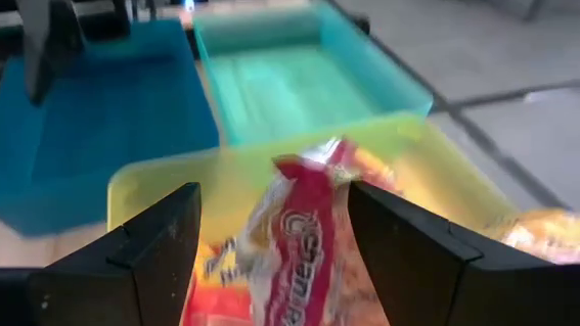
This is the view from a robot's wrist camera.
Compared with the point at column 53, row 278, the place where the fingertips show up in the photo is higher.
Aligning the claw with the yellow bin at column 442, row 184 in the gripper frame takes 14 cm right and 7 cm down.
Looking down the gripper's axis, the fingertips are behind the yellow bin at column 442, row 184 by 14 cm.
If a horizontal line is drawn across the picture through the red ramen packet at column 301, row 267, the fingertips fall above it.
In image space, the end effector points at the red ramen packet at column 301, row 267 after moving down.
